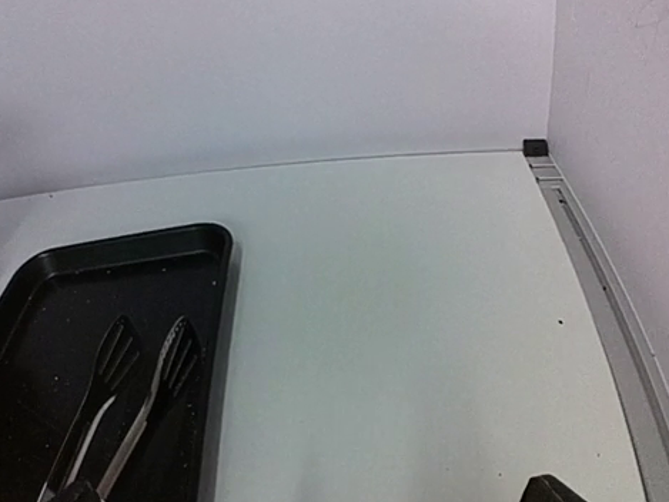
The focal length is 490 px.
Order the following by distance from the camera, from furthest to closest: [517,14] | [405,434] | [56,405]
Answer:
[517,14] → [56,405] → [405,434]

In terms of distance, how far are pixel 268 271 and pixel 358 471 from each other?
0.671ft

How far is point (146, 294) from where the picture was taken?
416 millimetres

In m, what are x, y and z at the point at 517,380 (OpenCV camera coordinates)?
(0.122, 0.085, 0.303)

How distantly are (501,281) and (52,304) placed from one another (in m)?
0.411

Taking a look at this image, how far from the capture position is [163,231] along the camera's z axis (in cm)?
45.1

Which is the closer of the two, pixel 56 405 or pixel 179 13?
pixel 56 405

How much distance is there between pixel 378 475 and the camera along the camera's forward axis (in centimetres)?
26.4

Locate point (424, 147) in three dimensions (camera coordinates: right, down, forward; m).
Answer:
(0.109, -0.125, 0.579)

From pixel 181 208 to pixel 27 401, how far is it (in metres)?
0.272

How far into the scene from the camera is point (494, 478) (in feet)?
0.824

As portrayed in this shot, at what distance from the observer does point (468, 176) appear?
506mm

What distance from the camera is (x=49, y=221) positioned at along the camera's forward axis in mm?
556

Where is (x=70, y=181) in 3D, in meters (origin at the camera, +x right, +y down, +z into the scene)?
(-0.383, -0.103, 0.640)

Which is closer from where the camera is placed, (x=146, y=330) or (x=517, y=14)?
(x=146, y=330)

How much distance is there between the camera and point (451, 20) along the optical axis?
1.578 feet

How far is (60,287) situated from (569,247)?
1.599ft

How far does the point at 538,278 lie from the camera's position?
373mm

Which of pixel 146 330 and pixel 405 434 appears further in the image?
pixel 146 330

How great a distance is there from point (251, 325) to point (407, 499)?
18.3 cm

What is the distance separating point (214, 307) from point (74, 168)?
0.414 m

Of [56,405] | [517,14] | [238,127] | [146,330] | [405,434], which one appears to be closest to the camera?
[405,434]

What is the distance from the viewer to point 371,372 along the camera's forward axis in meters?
0.324
